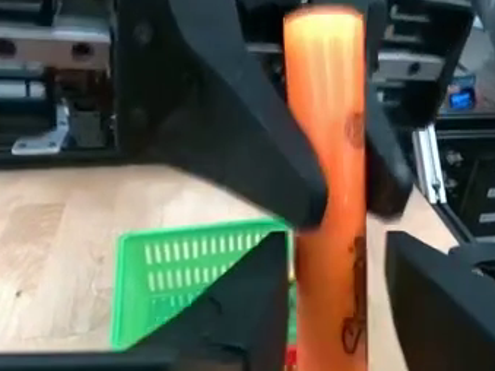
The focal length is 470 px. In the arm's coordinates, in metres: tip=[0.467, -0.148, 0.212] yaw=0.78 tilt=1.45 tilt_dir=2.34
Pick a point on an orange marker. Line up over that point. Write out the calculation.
Orange marker: at (332, 249)
Going straight down, the gripper lands at: (332, 247)
Error right in the image ≈ -0.001 m
Error up in the image ≈ -0.008 m
Image right, in the arm's axes = (cos(yaw), sin(yaw)) = (cos(0.78), sin(0.78)) = (0.711, 0.703)
Image up, in the arm's axes = (-sin(yaw), cos(yaw)) = (-0.703, 0.711)
Move = error right · image right + error up · image up = -0.001 · (0.711, 0.703) + (-0.008) · (-0.703, 0.711) = (0.005, -0.006) m
New position = tip + move = (0.467, -0.148) + (0.005, -0.006) = (0.472, -0.154) m
Length of the move = √(0.005² + (-0.006)²) = 0.008 m
Lined up before moving (within 0.02 m)? 0.008 < 0.02, so yes
